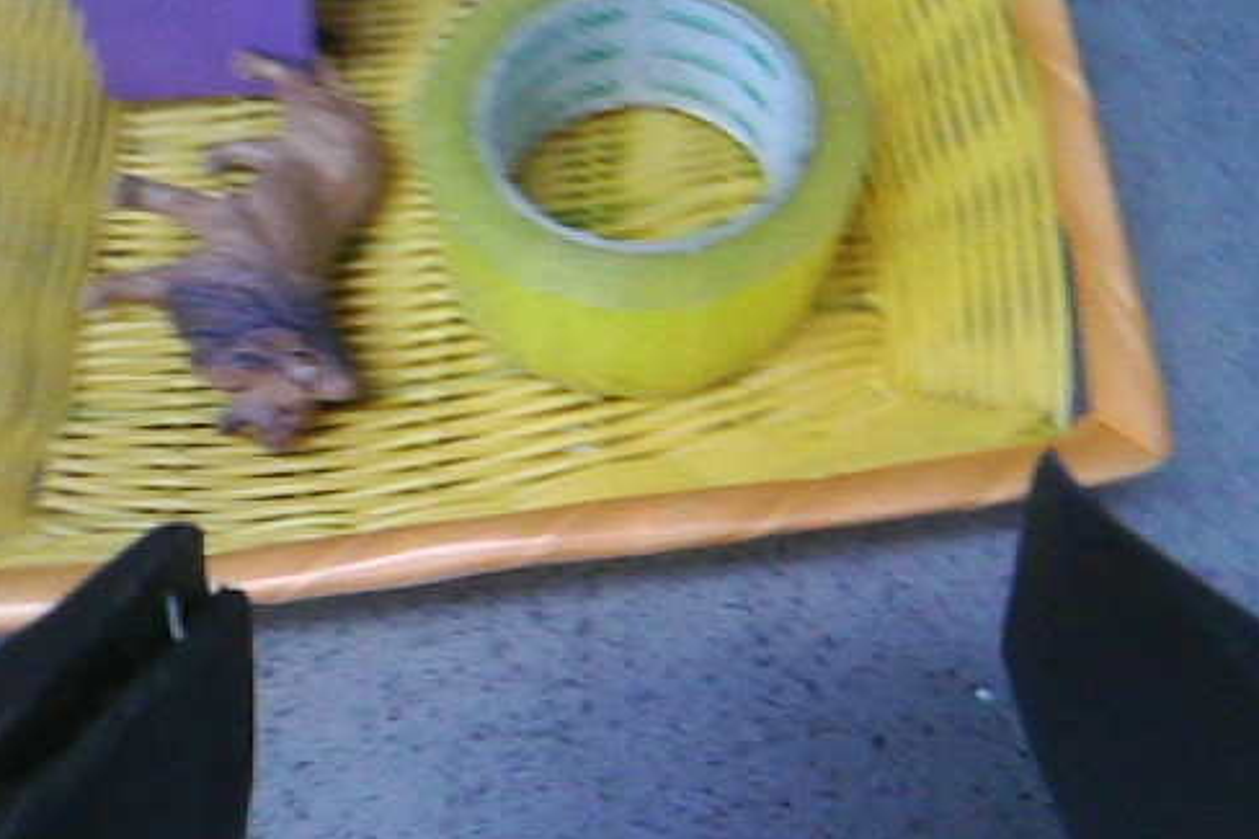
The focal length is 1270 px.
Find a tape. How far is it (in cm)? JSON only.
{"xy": [599, 29], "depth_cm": 34.2}
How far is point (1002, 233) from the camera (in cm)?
29.9
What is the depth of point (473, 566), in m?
0.250
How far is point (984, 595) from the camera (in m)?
0.303
